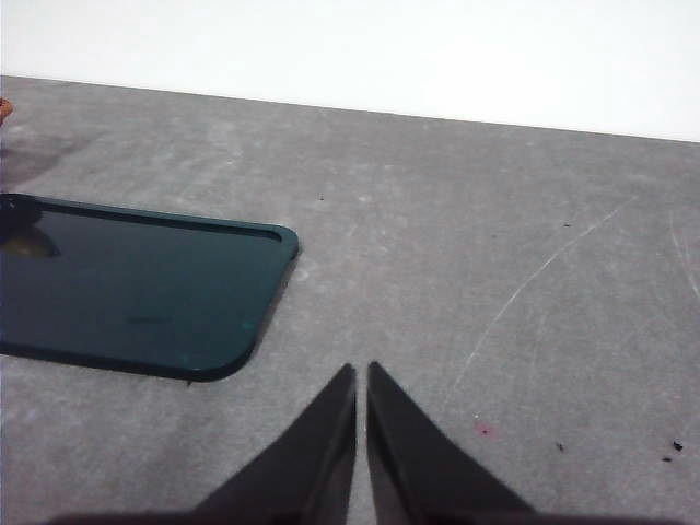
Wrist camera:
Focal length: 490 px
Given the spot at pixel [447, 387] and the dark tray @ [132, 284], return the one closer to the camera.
spot at pixel [447, 387]

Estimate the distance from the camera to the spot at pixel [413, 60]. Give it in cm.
64.2

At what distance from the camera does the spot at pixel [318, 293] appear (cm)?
34.0

